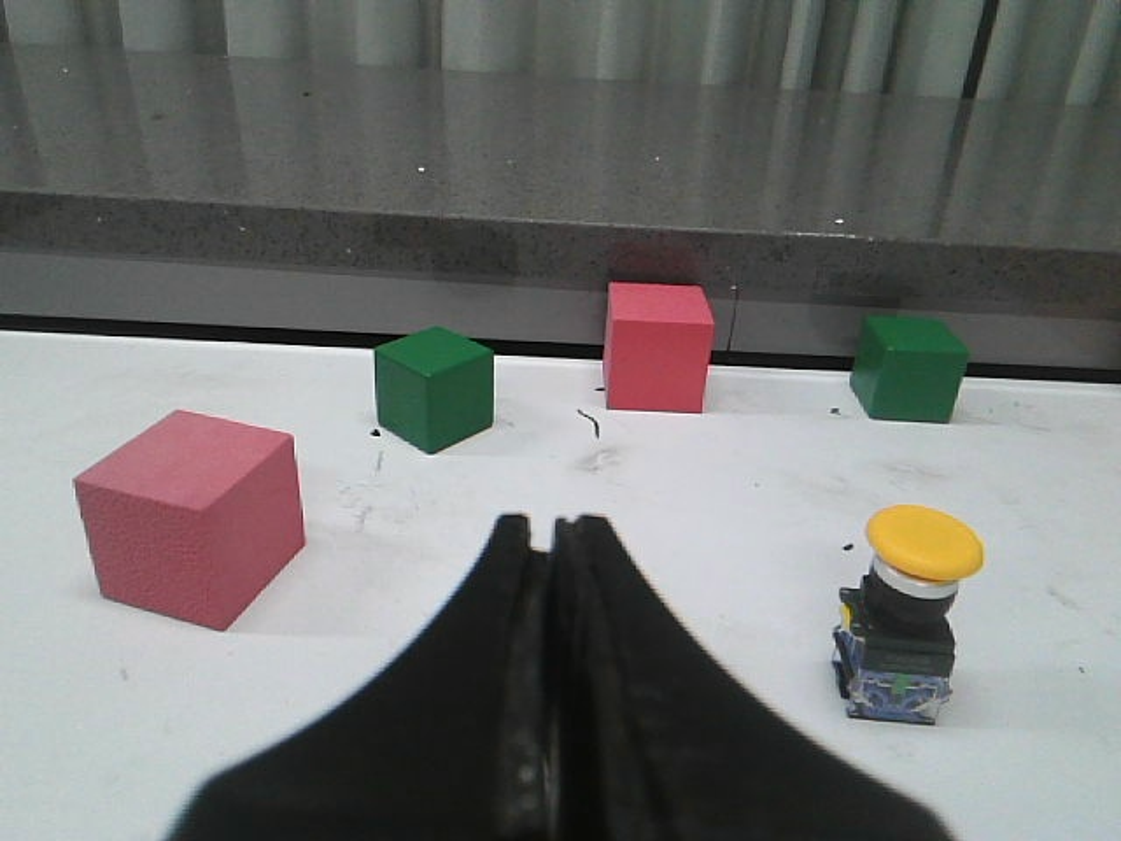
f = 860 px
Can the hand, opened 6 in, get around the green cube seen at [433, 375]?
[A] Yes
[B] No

[A] Yes

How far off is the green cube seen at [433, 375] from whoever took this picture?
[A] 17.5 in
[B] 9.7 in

[A] 17.5 in

